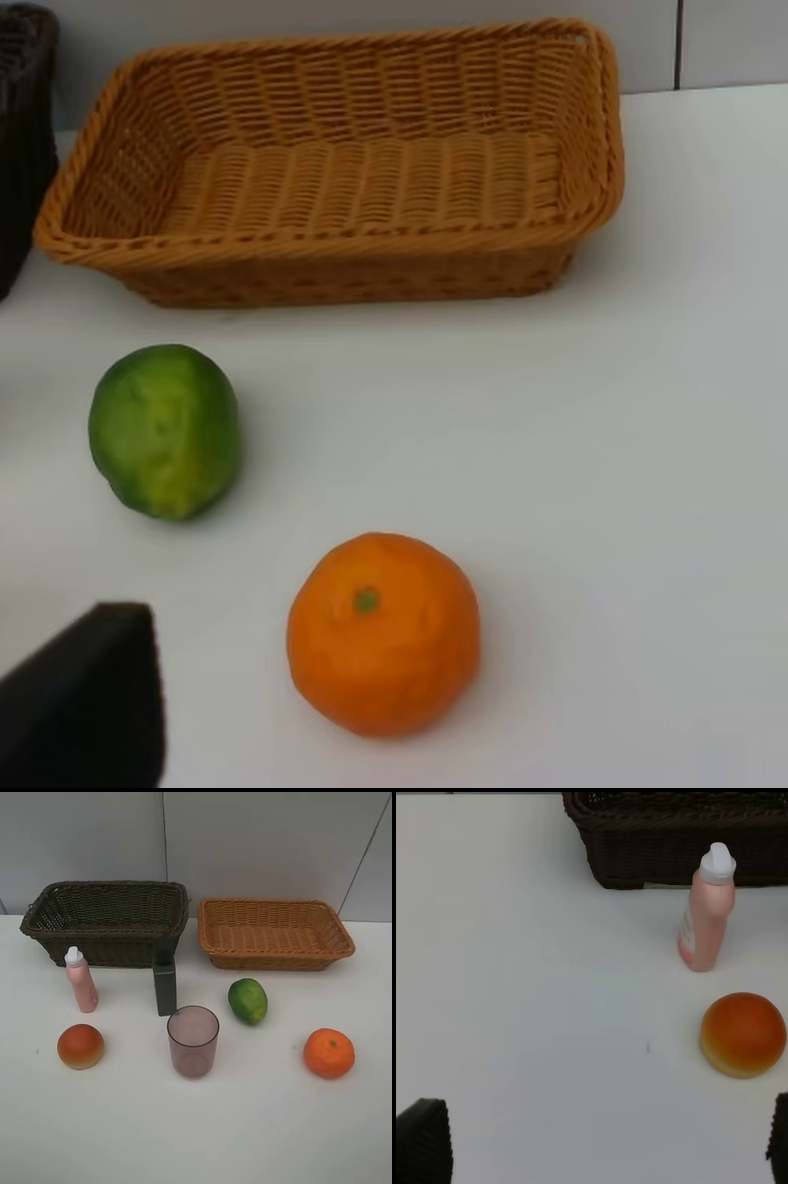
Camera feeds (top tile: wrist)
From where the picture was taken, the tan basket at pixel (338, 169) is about 654 mm away.
